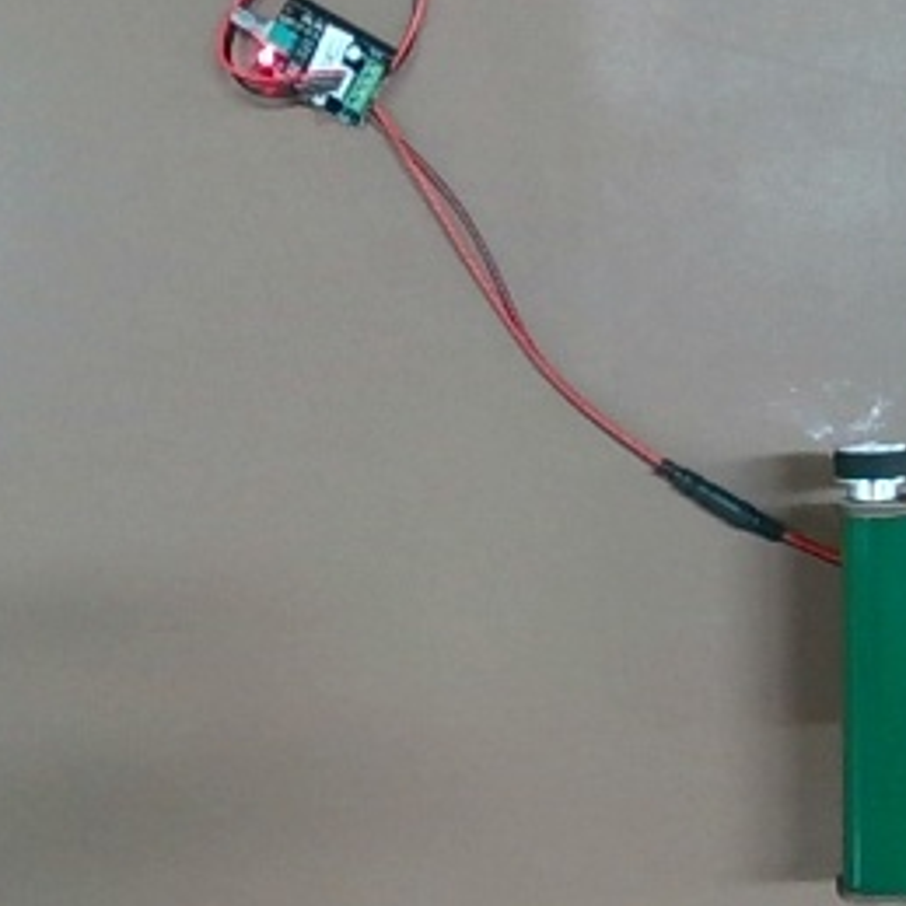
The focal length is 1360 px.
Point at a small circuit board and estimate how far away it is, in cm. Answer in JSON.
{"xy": [341, 61], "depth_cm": 54.4}
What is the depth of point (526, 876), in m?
0.60
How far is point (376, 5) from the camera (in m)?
0.55
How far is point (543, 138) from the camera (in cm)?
55.7
